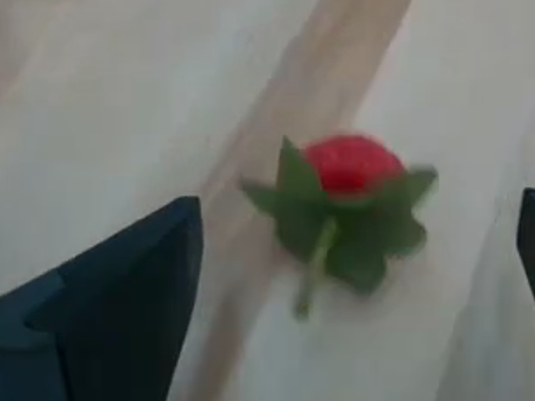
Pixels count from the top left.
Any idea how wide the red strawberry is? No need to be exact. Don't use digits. Seventeen millimetres.
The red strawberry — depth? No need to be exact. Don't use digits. One hundred twenty-six millimetres.
